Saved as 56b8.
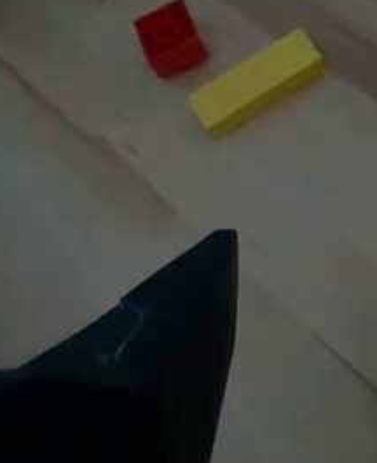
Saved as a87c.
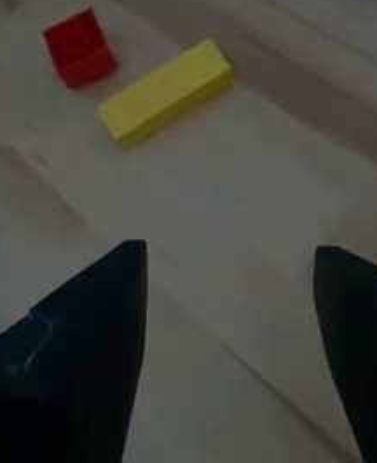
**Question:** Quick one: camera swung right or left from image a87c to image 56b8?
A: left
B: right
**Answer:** A: left

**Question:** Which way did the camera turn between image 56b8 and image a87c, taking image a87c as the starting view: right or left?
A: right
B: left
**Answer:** B: left

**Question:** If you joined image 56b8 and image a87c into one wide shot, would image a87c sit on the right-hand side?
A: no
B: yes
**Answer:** B: yes

